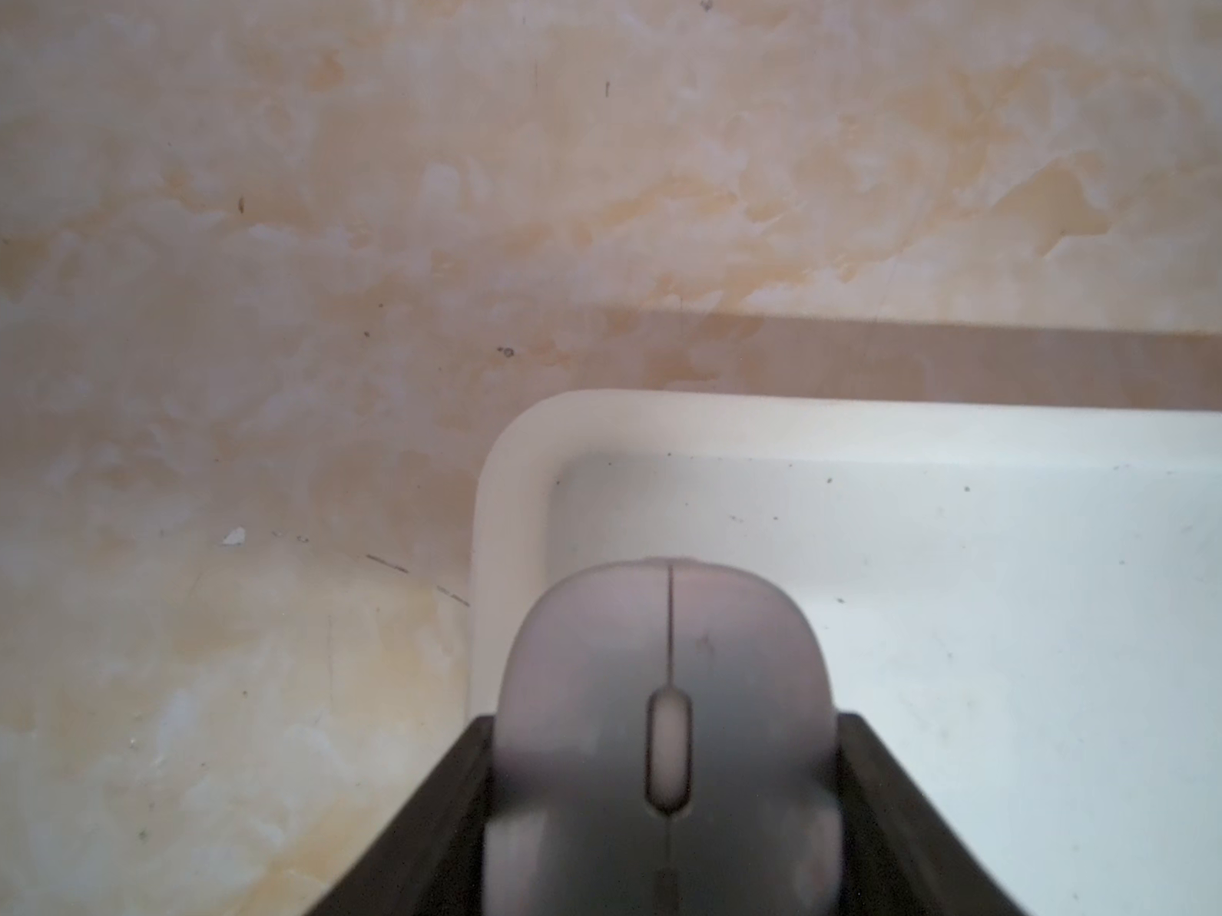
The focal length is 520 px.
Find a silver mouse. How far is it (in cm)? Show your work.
Position in the image: (664, 811)
Opposite edges: (492, 740), (836, 740)
Size in the image = 836 - 492 = 344 px
True size ≈ 5.1 cm
Depth = focal length · true size / size in the image = 520 · 5.1 / 344 = 7.7 cm
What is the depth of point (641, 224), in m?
0.180
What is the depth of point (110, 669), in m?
0.157
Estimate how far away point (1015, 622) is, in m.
0.168
